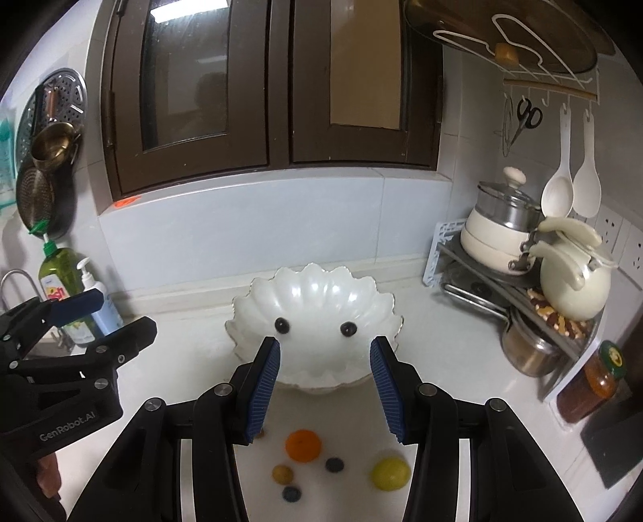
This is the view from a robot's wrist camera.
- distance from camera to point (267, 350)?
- About 4.0 inches.
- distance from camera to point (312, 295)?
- About 19.7 inches.
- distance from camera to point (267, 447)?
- About 10.5 inches.
